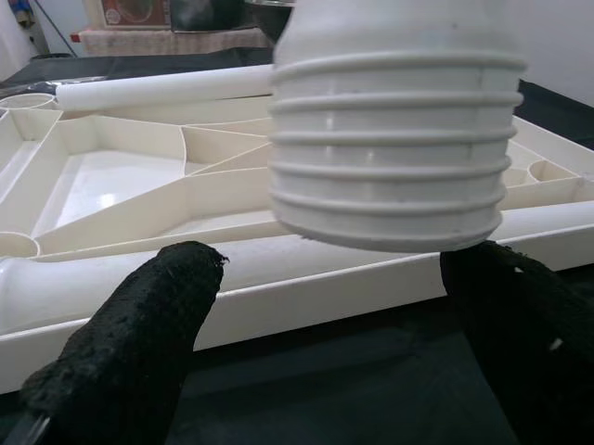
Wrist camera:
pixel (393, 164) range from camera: 2.6 in.
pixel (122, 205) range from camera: 8.6 in.
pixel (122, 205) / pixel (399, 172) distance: 7.7 in.
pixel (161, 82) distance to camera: 13.9 in.
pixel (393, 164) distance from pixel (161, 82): 13.6 in.
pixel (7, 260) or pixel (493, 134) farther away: Pixel (7, 260).
